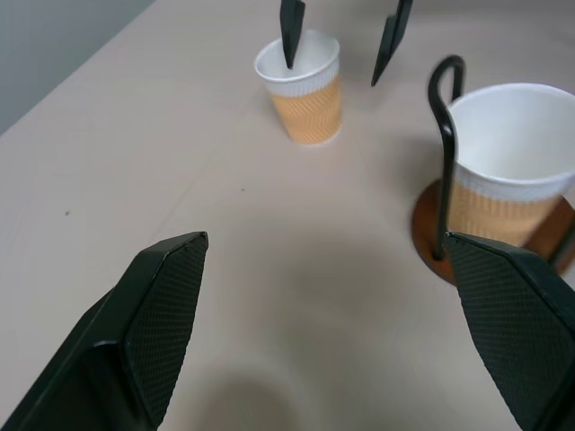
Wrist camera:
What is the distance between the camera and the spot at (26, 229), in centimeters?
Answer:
The spot at (26, 229) sits about 39.5 centimeters away.
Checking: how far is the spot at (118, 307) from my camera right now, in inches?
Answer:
The depth is 2.5 inches.
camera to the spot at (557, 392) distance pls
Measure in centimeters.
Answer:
I'd estimate 6.1 centimeters.
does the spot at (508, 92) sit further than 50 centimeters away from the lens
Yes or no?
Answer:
no
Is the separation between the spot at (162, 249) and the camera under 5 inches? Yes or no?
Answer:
yes
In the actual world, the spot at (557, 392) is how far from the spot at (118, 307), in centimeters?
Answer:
I'd say 7.9 centimeters.
